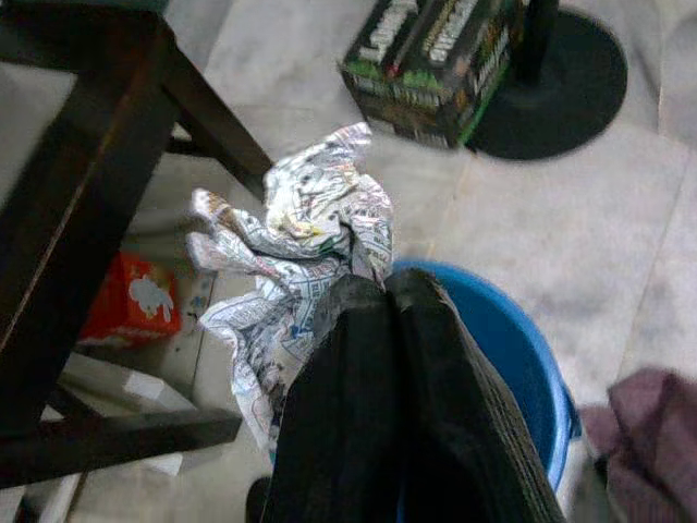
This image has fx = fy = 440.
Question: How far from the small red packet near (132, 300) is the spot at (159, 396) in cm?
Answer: 15.7

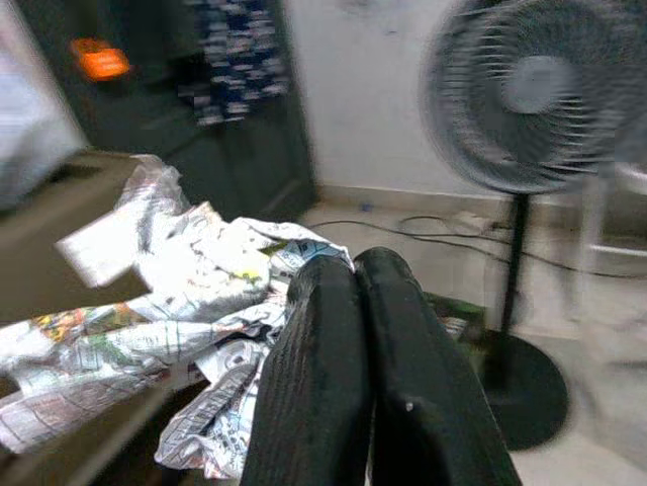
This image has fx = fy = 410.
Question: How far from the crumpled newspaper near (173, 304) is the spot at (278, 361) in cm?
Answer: 5.8

